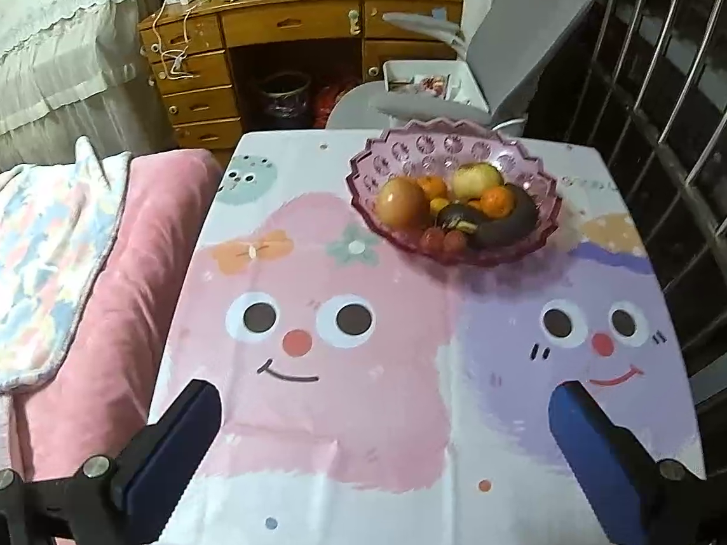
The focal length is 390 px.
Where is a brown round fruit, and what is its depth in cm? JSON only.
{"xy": [401, 203], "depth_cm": 43.3}
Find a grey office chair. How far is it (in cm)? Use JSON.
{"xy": [509, 40], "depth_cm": 75.0}
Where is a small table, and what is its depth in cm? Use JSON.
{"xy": [356, 415], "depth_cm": 38.1}
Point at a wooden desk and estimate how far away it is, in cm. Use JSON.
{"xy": [281, 28], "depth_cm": 110.6}
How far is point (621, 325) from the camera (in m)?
0.43
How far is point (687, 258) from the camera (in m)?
0.53
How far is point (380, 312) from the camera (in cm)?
45.0
